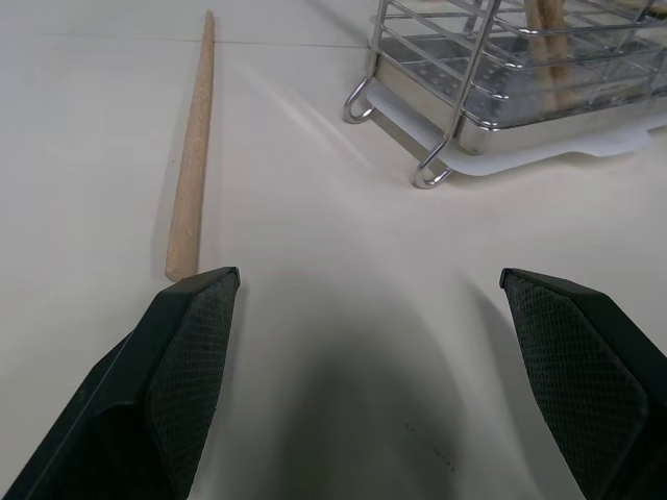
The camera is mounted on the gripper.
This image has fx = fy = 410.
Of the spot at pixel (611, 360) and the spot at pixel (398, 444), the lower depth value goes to the spot at pixel (611, 360).
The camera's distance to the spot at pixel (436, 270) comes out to 13 centimeters.
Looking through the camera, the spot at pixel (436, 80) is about 16 centimeters away.
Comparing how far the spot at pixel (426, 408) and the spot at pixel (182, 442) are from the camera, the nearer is the spot at pixel (182, 442).
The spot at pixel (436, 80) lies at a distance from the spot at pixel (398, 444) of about 13 centimeters.
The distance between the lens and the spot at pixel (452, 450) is 9 centimeters.
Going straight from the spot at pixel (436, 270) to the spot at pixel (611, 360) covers 7 centimeters.
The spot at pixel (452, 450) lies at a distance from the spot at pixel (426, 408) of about 1 centimeter.
